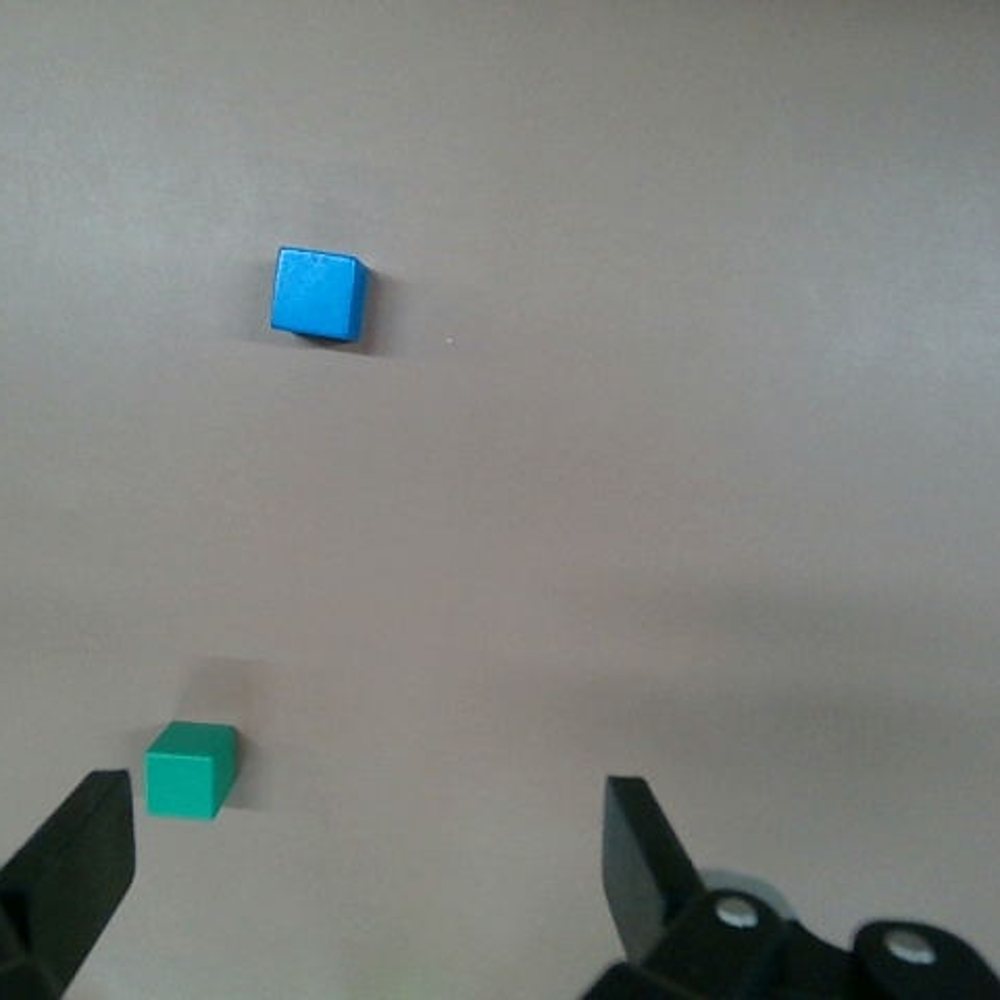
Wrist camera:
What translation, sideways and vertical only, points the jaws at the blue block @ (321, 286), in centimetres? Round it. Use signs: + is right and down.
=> -5, -15
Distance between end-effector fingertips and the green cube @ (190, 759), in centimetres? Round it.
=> 43
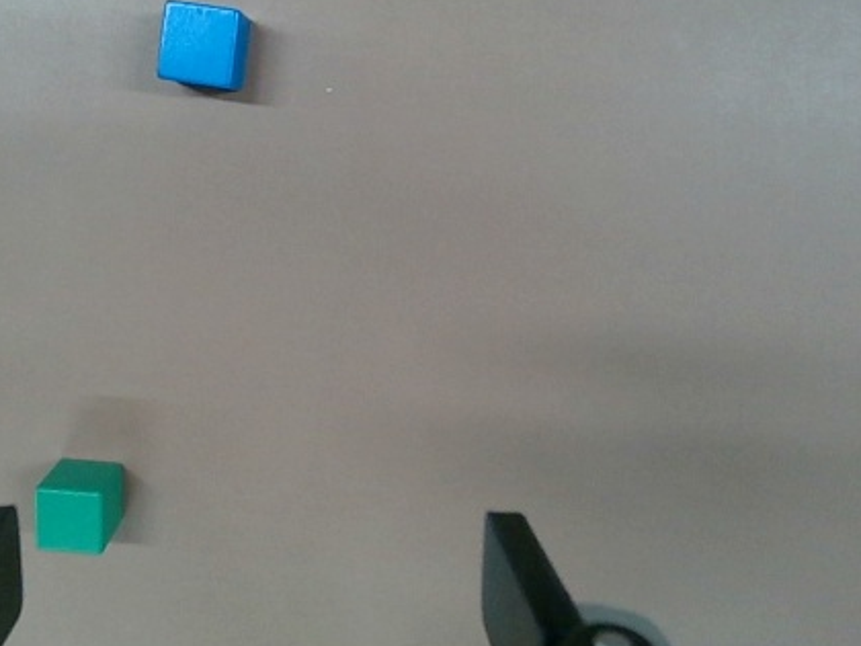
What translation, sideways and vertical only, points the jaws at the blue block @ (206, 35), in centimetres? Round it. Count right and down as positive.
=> -5, -15
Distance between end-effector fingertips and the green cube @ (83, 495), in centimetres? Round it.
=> 44
